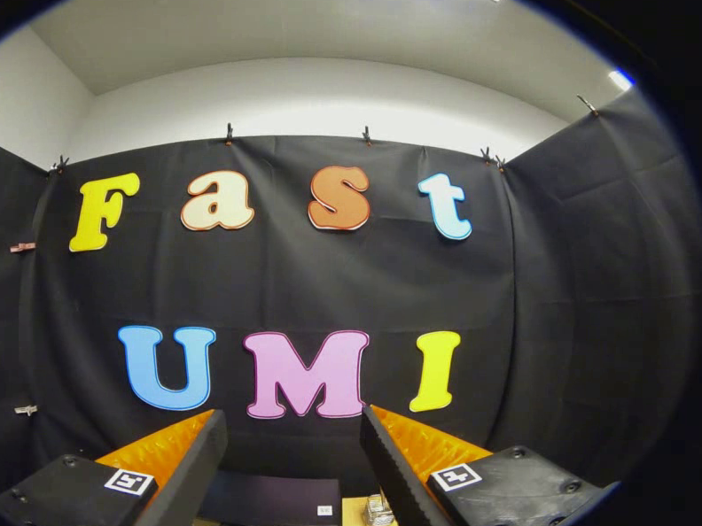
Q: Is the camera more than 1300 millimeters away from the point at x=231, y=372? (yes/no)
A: No
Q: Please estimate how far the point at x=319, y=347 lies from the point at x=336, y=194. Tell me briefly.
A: Just about 528 millimeters.
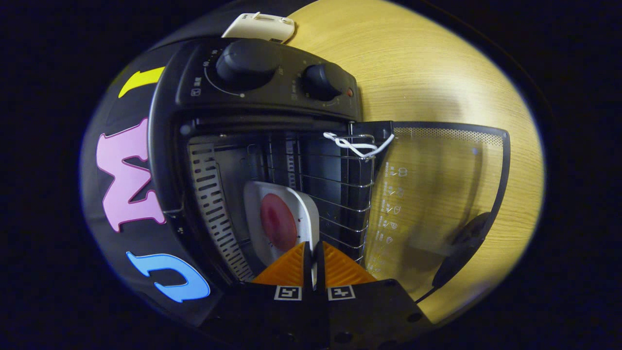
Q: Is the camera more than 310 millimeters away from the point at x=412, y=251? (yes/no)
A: No
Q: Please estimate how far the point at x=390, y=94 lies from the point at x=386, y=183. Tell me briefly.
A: Just about 112 millimeters.
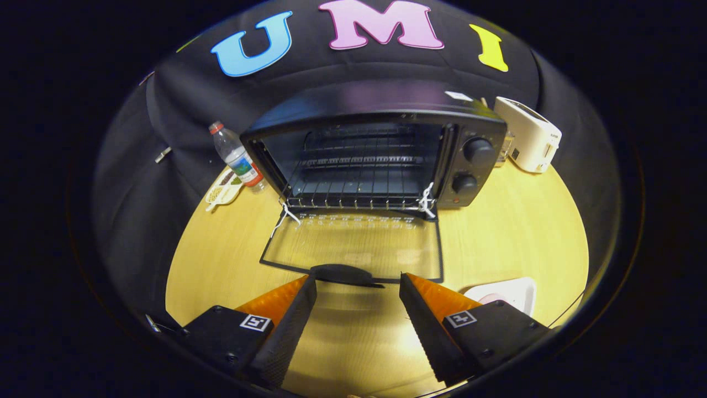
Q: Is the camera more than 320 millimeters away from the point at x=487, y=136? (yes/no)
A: No
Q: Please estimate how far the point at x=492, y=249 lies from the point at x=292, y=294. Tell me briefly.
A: Just about 275 millimeters.
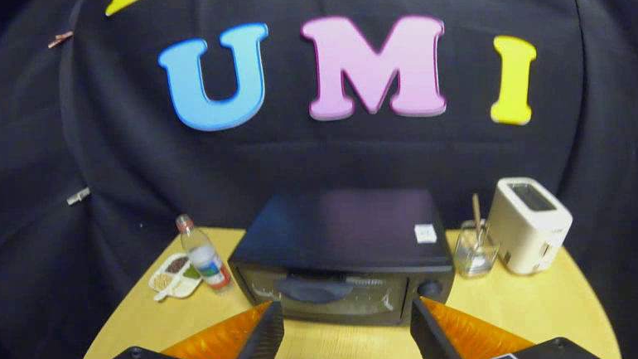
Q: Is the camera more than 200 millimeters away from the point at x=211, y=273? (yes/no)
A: Yes
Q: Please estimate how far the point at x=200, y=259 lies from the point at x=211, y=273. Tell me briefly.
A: Just about 39 millimeters.
